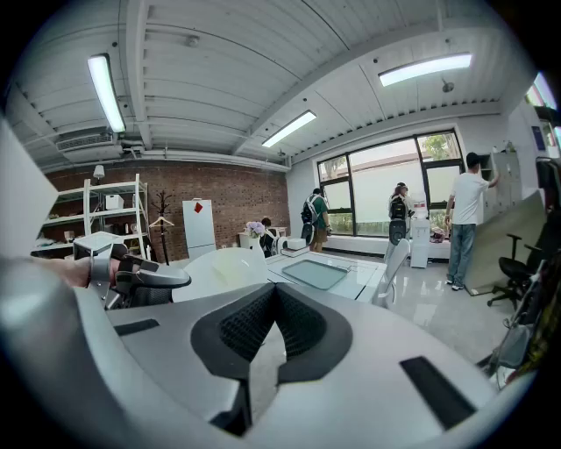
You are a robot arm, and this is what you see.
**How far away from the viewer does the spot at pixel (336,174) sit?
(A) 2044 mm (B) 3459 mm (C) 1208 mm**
(B) 3459 mm

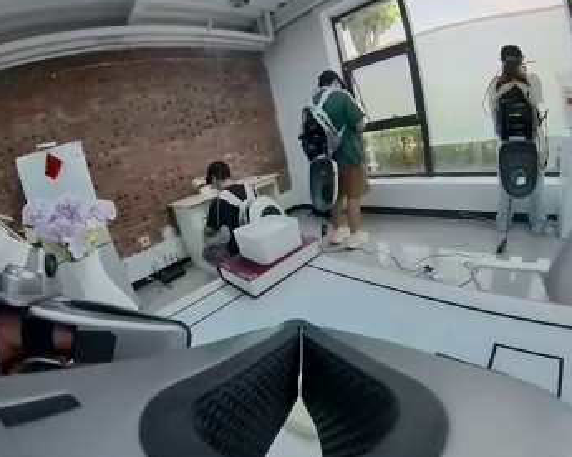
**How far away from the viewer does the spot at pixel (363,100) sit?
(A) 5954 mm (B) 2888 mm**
(B) 2888 mm

